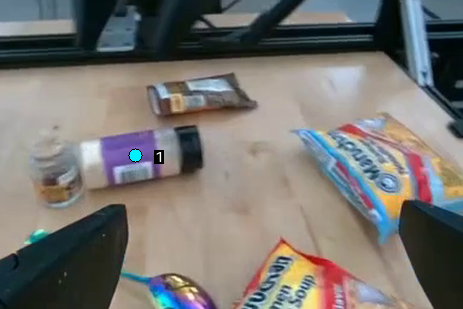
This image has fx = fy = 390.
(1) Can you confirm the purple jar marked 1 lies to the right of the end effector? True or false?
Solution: false
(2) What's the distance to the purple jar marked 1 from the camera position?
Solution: 35.5 cm
